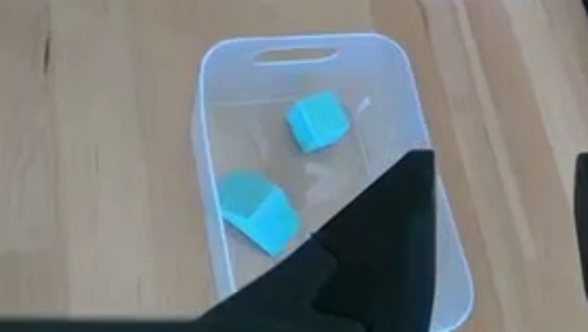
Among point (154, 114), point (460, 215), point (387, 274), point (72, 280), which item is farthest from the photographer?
point (460, 215)

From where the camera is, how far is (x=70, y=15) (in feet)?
1.593

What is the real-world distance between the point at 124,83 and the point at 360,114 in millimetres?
166

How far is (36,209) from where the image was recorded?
443 mm

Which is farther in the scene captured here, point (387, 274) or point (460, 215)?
point (460, 215)

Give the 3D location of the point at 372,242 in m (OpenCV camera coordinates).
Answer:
(0.009, 0.008, 0.076)

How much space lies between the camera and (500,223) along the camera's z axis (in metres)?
0.531

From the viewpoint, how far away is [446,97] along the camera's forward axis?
554 mm

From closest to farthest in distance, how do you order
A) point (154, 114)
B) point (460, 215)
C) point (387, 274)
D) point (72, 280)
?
point (387, 274) < point (72, 280) < point (154, 114) < point (460, 215)

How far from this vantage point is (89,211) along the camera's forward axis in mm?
450

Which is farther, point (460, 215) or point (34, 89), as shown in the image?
point (460, 215)

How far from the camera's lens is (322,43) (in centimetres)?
44.9

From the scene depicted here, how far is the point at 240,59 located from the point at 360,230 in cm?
37.2

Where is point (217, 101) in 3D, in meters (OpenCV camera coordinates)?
(-0.050, -0.045, 0.488)

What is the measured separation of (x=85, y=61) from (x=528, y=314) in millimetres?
366

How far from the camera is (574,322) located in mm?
521

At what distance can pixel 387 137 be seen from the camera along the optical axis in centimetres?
50.7

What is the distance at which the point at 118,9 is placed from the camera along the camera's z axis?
0.497 m

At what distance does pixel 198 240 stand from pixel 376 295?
1.326 ft

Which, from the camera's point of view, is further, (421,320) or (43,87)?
(43,87)

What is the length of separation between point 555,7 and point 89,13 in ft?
1.374

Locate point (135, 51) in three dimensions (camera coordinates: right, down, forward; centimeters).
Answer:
(-10.6, -8.0, 49.1)

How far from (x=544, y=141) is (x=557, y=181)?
0.037 metres
